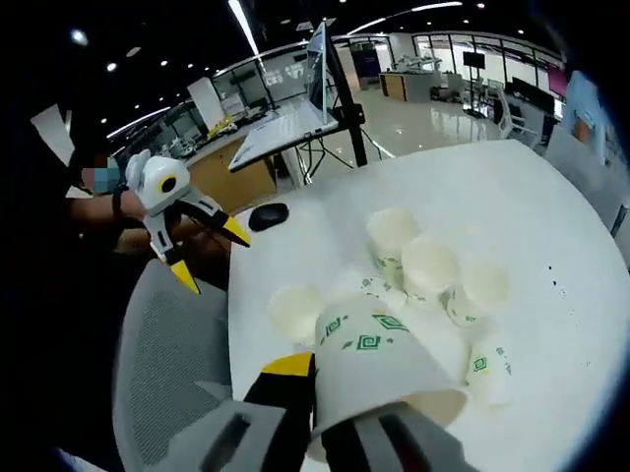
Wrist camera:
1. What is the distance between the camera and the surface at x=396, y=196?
roughly 16.8 in
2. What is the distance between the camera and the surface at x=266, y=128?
roughly 22.9 in
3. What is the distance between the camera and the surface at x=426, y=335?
roughly 9.4 in
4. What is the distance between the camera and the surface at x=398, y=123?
roughly 98.3 in
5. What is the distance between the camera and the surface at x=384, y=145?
roughly 83.1 in
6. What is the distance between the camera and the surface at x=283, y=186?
roughly 80.7 in
